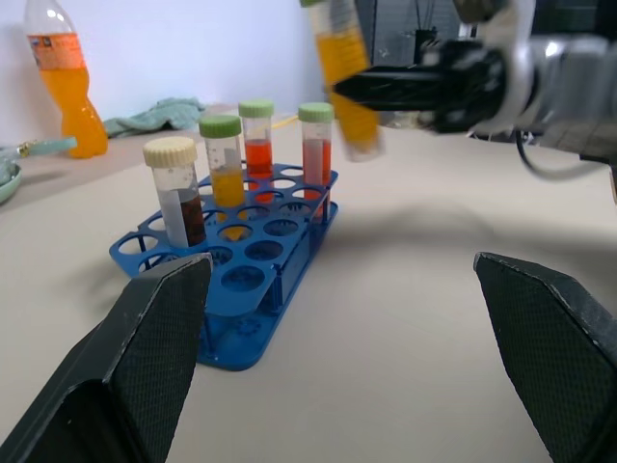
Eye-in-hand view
Operator: What distance is point [49, 42] from the camera at? (in mm)
Robot: 534 millimeters
Operator: Along the viewing direction, how far away is point [368, 364]? (in mm)
Robot: 241 millimeters
Operator: Is point [152, 95] nearer to the camera than point [476, 89], or the other way round?
Robot: point [476, 89]
Operator: Can you measure point [67, 141] to point [476, 89]? (in mm)
Robot: 514 millimeters
Operator: Give me the range from the camera to point [564, 115]. (in mm)
Robot: 276 millimeters
Operator: Could you figure out which of point [67, 141] and point [538, 104] is farther away?
Robot: point [67, 141]
